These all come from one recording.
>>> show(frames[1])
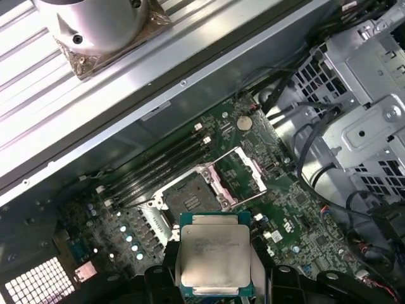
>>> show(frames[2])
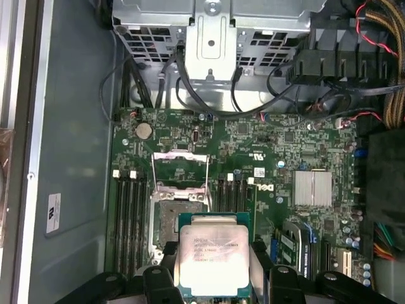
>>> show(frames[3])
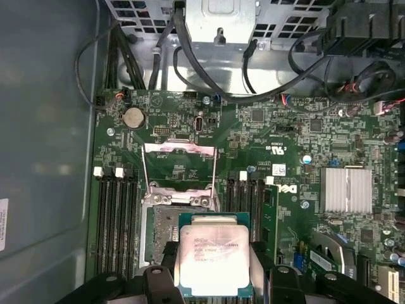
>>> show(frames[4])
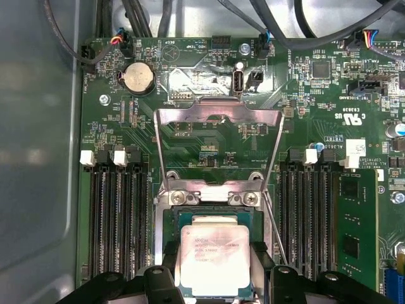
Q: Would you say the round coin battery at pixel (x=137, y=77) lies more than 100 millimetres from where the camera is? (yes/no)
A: Yes.
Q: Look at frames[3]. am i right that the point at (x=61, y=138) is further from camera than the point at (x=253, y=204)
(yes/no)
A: No.
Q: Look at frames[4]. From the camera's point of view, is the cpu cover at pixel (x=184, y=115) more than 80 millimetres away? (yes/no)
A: Yes.
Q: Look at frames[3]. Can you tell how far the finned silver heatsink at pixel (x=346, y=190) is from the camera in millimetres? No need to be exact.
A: The depth is 232 millimetres.
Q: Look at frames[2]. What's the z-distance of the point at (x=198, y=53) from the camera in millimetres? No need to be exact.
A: Roughly 237 millimetres from the viewpoint.
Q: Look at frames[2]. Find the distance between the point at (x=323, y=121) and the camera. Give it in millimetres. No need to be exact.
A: Somewhere near 312 millimetres.
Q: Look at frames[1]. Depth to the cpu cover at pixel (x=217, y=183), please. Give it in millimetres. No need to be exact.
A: That's 318 millimetres.
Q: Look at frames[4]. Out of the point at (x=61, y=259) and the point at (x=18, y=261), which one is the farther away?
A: Farther: the point at (x=61, y=259)
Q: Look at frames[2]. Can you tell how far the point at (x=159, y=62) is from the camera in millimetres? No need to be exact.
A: It's roughly 327 millimetres from the lens.
